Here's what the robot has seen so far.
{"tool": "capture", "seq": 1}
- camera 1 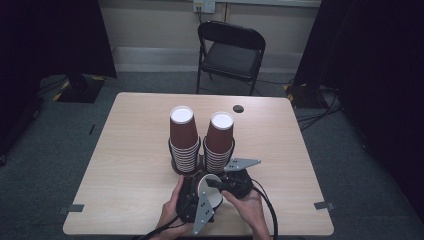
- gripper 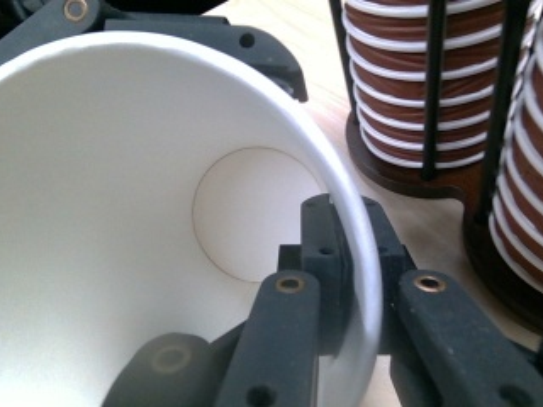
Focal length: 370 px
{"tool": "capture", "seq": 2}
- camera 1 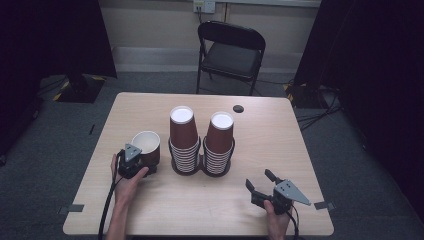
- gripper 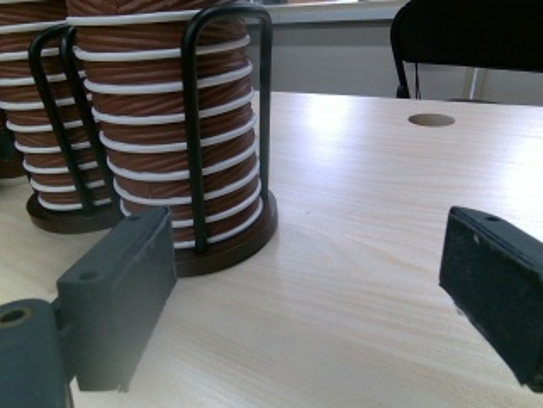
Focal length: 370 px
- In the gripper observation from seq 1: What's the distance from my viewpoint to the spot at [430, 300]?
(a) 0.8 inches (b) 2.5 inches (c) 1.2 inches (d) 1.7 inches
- (b)
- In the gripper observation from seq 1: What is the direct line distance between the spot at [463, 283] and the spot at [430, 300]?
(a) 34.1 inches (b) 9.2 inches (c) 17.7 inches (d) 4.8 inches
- (d)
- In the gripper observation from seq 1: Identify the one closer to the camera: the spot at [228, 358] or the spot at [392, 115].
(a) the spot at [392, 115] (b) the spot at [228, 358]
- (b)
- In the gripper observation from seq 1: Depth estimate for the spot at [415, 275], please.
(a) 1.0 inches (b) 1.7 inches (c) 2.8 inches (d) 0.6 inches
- (c)
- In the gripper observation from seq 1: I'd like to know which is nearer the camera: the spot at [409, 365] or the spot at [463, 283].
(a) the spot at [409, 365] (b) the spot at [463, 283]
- (a)
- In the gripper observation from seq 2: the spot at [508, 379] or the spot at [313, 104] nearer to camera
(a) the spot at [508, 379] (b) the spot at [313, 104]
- (a)
